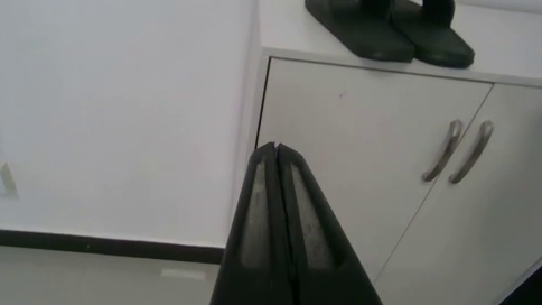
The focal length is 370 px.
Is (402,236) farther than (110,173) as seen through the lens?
No

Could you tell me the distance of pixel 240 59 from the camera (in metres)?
0.736

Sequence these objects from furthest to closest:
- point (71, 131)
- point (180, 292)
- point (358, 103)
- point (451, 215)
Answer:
point (180, 292) → point (71, 131) → point (451, 215) → point (358, 103)

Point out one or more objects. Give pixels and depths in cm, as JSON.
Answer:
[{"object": "white cabinet", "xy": [371, 178], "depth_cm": 53.6}]

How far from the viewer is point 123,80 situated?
0.743 metres

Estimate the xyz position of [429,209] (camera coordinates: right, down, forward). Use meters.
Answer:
(0.248, 0.090, 0.586)

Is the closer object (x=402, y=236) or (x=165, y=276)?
(x=402, y=236)

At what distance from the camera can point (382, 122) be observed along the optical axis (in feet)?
1.563

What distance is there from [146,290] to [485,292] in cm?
84.3

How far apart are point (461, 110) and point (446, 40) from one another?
0.290ft

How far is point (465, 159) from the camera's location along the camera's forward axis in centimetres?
52.6

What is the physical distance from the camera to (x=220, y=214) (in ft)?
3.266

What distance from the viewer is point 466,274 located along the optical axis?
707 millimetres

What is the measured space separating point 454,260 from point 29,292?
1.053m

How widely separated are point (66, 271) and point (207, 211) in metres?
0.457

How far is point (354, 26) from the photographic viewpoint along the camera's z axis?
0.454 metres

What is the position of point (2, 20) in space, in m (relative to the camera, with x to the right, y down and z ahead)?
(-0.510, -0.251, 0.659)

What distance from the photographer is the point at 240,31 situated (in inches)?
27.71
